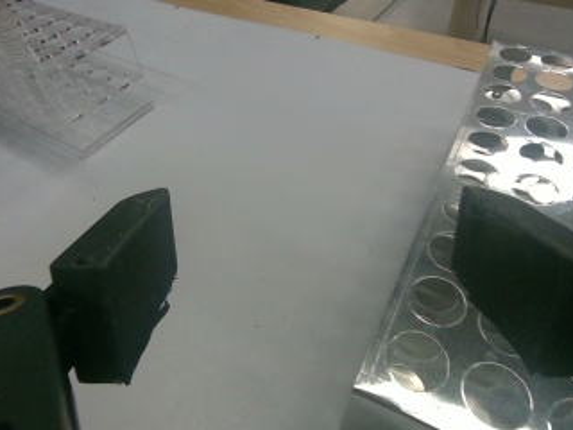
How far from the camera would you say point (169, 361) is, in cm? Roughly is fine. I'd say 20 centimetres.
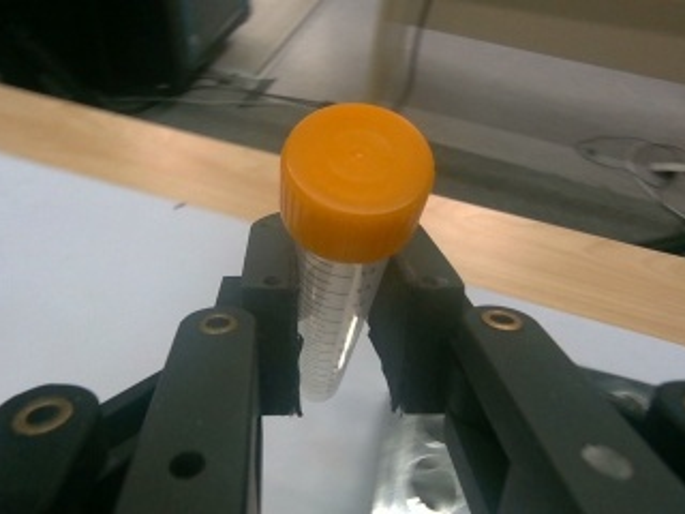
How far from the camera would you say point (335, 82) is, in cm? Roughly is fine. I'd say 175 centimetres.
